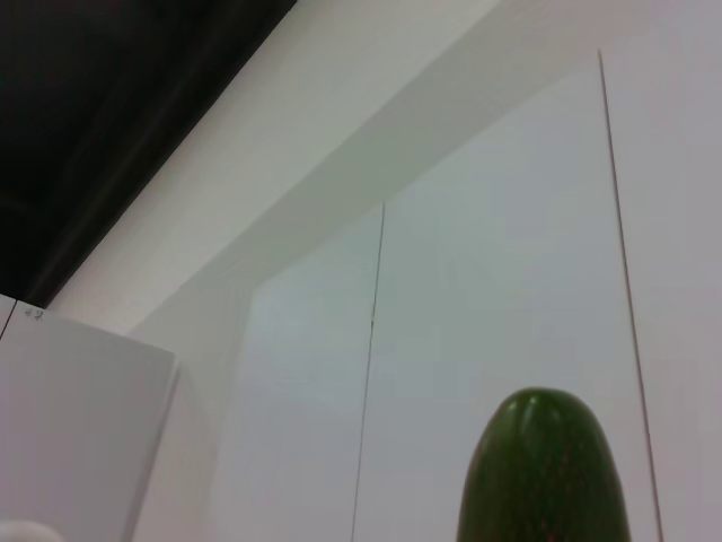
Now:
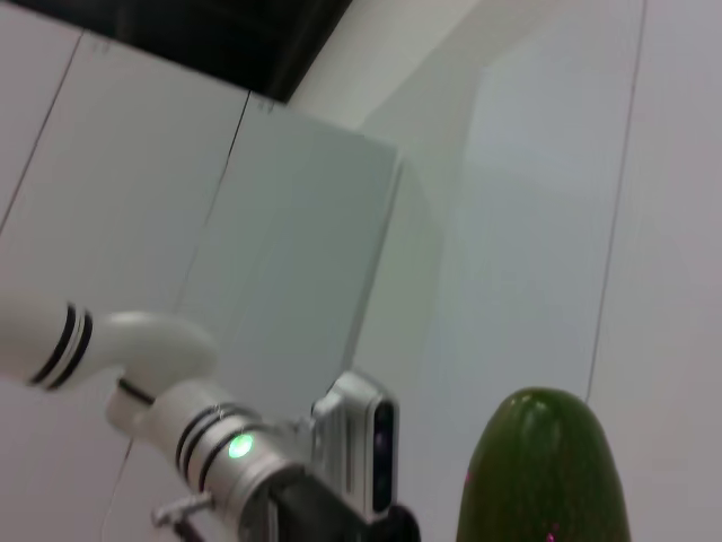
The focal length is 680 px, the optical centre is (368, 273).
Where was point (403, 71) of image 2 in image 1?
[182, 278]
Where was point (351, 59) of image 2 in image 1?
[131, 257]
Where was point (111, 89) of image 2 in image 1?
out of view
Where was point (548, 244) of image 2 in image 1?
[310, 460]
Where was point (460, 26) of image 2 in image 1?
[235, 246]
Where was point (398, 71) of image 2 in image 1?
[178, 277]
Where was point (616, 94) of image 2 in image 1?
[360, 328]
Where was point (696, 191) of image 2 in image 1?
[420, 419]
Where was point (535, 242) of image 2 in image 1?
[299, 457]
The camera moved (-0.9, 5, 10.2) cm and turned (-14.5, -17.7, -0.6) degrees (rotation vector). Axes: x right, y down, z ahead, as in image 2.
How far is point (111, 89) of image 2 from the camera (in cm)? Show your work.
In image 1: out of view, so can't triangulate
Estimated depth ≈ 137.4 cm
